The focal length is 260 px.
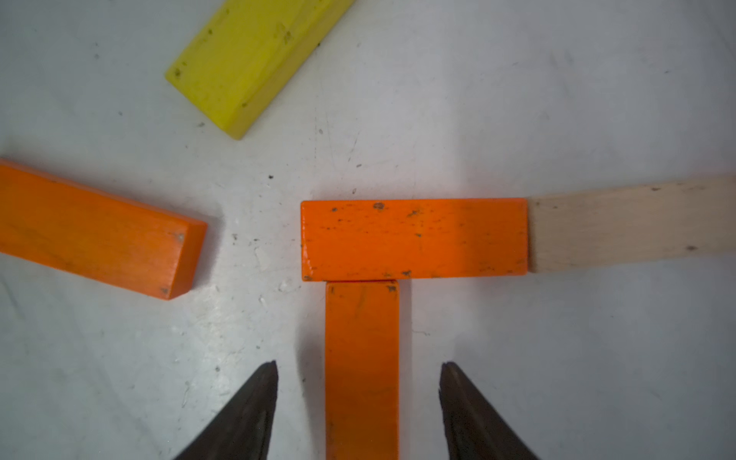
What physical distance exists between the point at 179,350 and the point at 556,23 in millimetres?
206

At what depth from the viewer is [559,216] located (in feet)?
0.330

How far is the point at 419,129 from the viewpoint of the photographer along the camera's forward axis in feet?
0.357

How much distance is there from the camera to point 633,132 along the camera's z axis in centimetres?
11.4

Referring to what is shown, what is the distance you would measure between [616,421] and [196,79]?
0.220m

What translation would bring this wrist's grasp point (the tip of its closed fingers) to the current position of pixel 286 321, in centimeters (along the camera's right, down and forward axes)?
(-3.0, -1.5, 1.3)

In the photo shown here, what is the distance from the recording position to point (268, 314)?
108 mm

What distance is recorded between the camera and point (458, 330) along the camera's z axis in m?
0.113

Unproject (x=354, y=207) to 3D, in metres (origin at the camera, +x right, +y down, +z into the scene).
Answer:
(-0.001, -0.008, 0.096)

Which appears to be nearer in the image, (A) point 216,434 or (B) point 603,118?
(A) point 216,434

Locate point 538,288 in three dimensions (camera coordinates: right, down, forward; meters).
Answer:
(0.080, 0.024, 0.114)

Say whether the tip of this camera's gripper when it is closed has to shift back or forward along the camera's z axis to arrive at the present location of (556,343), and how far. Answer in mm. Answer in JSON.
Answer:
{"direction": "forward", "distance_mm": 19}

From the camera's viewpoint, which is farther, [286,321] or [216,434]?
[286,321]

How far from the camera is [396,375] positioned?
99 mm

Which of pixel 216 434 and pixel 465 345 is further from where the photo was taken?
pixel 465 345

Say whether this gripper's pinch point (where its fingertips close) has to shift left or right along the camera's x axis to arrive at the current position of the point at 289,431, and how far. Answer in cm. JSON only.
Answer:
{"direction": "left", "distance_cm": 3.0}

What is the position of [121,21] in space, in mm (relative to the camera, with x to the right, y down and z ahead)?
(-93, -77, 102)

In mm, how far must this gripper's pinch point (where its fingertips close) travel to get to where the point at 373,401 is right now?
13

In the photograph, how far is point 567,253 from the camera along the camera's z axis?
0.332 ft

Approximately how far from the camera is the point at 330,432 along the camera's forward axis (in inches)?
3.79

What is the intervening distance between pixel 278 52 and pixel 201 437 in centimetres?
11.1

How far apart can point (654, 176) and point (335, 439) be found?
0.172 metres

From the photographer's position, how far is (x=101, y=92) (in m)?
0.102

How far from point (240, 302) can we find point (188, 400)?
43mm

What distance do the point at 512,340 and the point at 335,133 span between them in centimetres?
11.4
